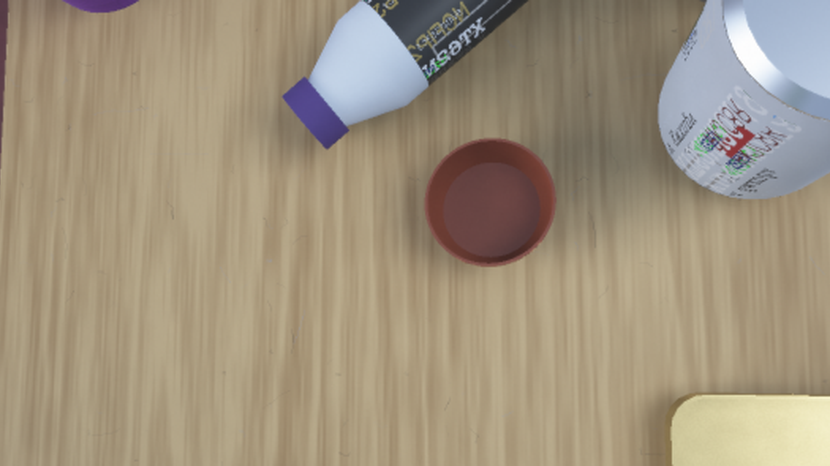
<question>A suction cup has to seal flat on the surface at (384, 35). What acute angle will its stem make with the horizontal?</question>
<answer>79°.</answer>
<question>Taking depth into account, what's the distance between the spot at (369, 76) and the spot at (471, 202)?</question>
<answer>7.0cm.</answer>
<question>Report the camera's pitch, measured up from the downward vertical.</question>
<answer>12°.</answer>
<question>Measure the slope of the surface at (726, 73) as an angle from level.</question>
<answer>90°.</answer>
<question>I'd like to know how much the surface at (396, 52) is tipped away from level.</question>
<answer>32°.</answer>
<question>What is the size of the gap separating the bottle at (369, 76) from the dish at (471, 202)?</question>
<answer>3.0cm.</answer>
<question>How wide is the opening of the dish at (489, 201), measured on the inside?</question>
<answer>5.1cm.</answer>
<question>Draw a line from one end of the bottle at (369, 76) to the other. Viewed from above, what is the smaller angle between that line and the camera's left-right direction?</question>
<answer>39°.</answer>
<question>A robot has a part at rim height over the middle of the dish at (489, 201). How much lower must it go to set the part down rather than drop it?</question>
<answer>1.7cm.</answer>
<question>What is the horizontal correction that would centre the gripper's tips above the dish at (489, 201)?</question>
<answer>8.6cm.</answer>
